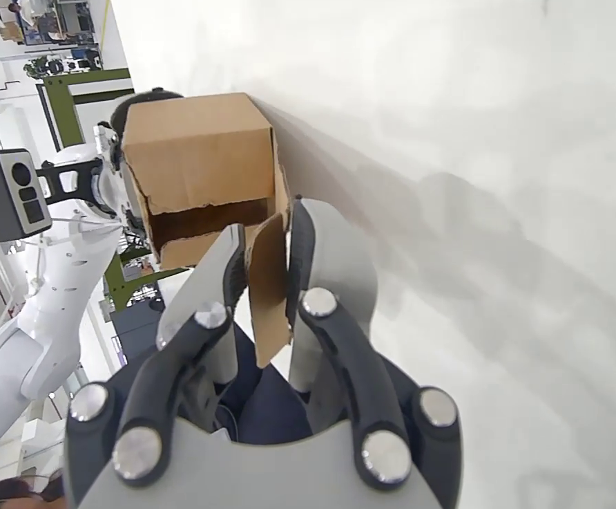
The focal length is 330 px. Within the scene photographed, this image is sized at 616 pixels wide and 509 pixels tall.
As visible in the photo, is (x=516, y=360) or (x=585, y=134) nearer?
(x=585, y=134)

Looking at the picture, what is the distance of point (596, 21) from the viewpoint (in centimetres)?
7.1

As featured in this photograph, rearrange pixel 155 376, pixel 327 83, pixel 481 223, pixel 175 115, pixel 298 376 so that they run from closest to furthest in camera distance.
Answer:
1. pixel 155 376
2. pixel 298 376
3. pixel 481 223
4. pixel 327 83
5. pixel 175 115

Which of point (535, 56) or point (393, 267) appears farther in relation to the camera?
point (393, 267)

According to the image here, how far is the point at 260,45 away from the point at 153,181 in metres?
0.107

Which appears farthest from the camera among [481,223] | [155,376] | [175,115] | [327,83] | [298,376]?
[175,115]

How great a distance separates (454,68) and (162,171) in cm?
13.8

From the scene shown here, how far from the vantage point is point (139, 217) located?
0.271 metres

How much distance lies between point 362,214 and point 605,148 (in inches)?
3.91

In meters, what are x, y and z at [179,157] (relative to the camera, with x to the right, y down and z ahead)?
(-0.067, -0.050, 0.161)

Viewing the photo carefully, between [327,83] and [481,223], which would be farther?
[327,83]

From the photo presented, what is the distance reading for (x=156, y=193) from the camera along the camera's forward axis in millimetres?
167

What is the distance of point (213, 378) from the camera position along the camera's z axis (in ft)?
0.278

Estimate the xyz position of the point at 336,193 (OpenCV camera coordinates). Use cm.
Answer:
(1.4, -3.3, 18.0)

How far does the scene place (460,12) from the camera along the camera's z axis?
0.094 metres

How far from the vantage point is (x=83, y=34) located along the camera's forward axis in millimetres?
4111

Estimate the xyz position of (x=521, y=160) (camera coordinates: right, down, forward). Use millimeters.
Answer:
(62, -28, 98)

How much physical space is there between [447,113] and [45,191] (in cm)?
34.2

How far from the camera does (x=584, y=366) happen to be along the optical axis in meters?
0.106

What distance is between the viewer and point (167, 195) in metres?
0.169

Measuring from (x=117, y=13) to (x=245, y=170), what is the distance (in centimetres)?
54.0

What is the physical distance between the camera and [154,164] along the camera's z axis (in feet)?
0.520
